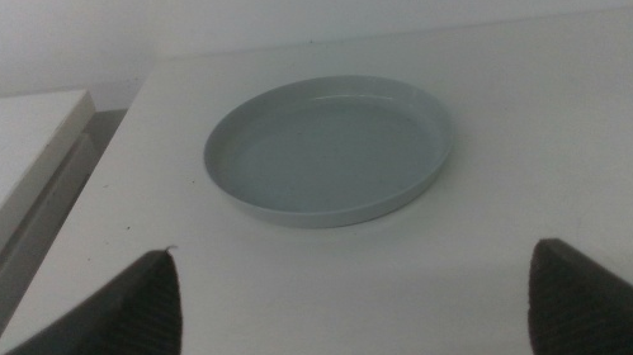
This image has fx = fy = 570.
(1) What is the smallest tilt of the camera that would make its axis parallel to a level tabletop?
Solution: 37°
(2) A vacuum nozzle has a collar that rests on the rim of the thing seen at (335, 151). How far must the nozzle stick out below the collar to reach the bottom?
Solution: 1.5 centimeters
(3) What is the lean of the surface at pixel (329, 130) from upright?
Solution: 90°
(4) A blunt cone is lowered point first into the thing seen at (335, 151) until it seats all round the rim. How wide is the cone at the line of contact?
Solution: 17.6 centimeters
